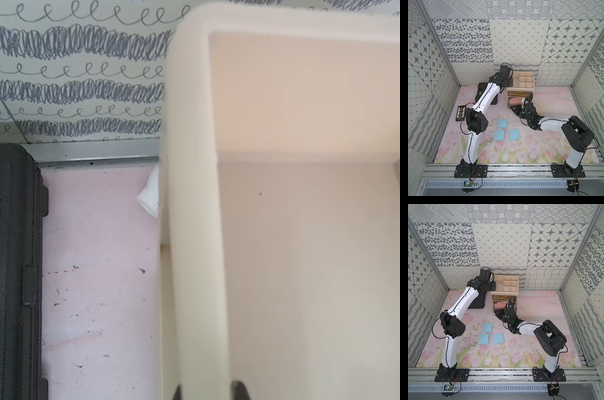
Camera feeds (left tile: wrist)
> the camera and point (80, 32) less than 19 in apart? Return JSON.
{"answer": true}
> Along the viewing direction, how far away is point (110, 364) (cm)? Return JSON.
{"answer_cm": 30.7}
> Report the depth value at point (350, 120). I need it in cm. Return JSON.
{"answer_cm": 13.5}
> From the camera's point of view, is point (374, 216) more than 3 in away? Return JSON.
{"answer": true}
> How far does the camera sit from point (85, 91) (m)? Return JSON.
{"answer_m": 0.320}
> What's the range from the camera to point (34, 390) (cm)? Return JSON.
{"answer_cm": 26.4}
